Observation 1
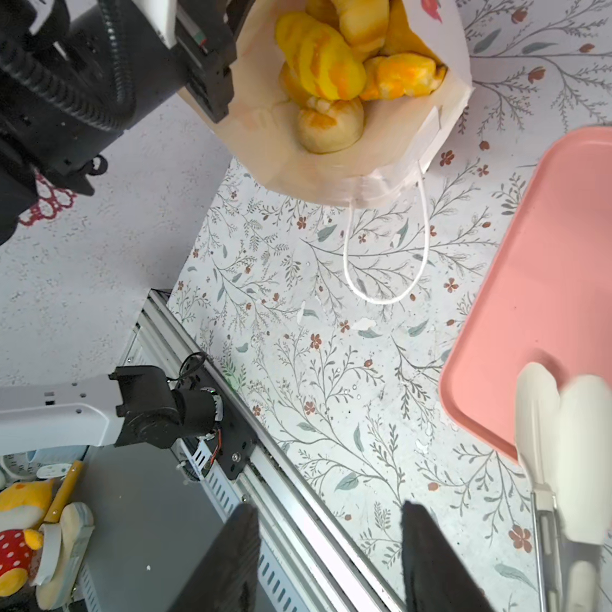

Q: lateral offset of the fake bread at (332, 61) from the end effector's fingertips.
0.6 cm to the right
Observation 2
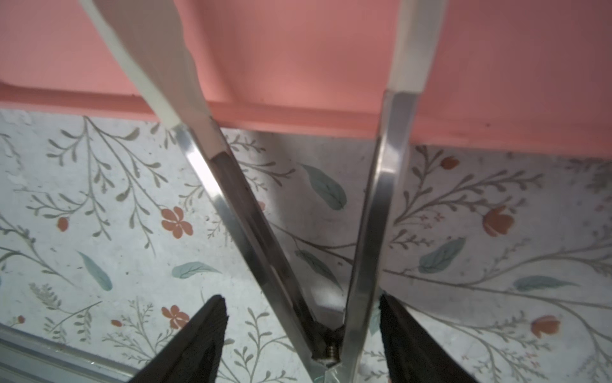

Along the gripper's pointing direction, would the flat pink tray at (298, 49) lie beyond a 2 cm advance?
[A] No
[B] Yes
[B] Yes
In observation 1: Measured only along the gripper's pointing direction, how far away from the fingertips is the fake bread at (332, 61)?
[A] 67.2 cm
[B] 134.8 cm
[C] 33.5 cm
[C] 33.5 cm
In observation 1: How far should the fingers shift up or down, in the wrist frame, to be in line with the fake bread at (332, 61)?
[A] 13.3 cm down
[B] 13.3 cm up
[B] 13.3 cm up
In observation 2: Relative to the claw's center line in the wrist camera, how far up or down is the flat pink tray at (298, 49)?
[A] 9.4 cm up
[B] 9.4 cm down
[A] 9.4 cm up
